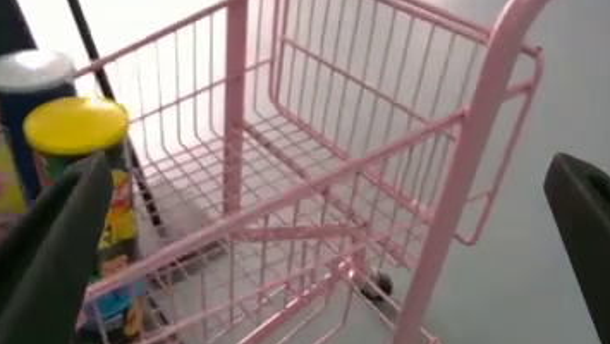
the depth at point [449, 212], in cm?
Close to 49.4 cm.

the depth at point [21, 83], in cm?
Close to 41.7 cm.

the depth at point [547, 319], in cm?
Close to 114.9 cm.

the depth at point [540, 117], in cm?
Close to 164.8 cm.

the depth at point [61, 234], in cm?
Close to 9.6 cm.

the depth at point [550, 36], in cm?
Close to 198.3 cm.

